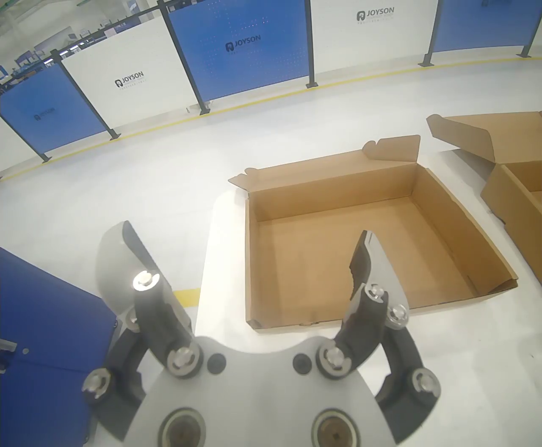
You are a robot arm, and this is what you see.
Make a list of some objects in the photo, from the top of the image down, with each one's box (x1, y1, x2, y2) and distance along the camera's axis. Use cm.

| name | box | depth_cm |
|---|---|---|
| blue partition panel | [170, 0, 309, 101] | 227.7 |
| white partition panel | [311, 0, 437, 73] | 220.5 |
| white partition panel | [64, 17, 197, 127] | 238.6 |
| open cardboard box | [230, 135, 517, 328] | 39.7 |

